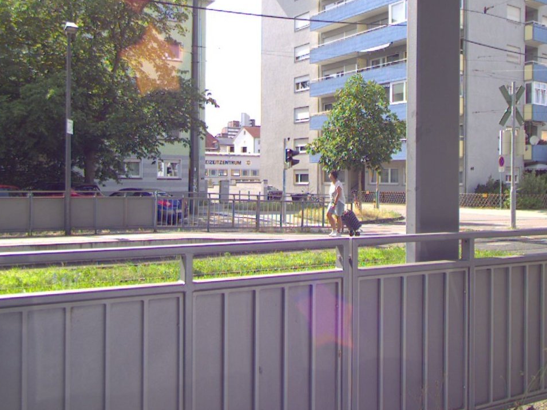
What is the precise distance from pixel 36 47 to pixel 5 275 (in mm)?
18037

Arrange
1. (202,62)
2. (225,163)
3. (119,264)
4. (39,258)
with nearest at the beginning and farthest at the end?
(119,264) < (39,258) < (202,62) < (225,163)

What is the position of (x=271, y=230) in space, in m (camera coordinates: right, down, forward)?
(-0.06, 0.60, 14.04)

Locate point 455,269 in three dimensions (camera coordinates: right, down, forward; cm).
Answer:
(291, 99, 914)

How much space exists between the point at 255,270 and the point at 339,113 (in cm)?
1828

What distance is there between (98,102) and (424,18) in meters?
23.9

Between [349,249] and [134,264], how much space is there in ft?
14.6

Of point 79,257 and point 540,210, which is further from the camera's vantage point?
point 540,210

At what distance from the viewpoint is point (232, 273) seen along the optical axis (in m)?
8.83

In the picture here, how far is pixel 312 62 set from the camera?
48.9m

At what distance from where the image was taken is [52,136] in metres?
20.1

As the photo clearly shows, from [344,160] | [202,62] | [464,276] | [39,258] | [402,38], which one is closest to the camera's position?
[402,38]

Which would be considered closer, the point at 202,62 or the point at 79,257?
the point at 79,257

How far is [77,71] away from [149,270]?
15.1 meters

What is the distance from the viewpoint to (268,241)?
12571 millimetres

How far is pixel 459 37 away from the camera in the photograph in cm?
282

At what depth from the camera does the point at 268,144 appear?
54643 millimetres

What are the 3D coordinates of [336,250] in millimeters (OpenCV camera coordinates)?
(1233, 851, 11234)

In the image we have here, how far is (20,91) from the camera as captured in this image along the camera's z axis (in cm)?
1955

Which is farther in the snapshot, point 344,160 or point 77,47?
point 344,160

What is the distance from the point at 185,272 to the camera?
28.9 feet

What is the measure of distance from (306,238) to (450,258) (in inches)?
144

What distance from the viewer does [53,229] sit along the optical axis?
1270 cm
